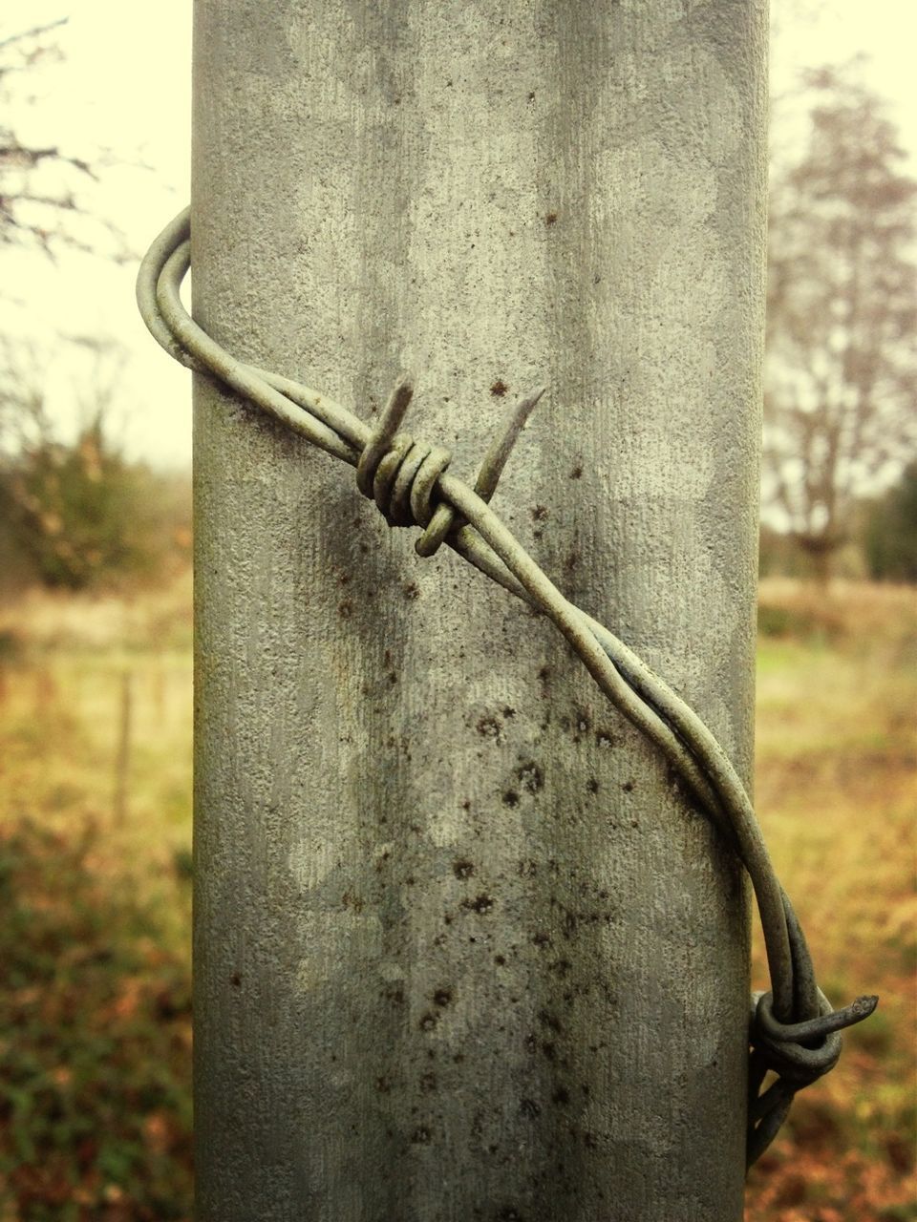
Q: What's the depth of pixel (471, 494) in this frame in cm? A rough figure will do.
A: 13
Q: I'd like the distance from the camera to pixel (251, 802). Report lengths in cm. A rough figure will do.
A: 15
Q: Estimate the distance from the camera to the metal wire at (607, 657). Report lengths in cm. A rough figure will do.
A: 14
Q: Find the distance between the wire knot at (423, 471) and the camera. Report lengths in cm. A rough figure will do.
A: 13
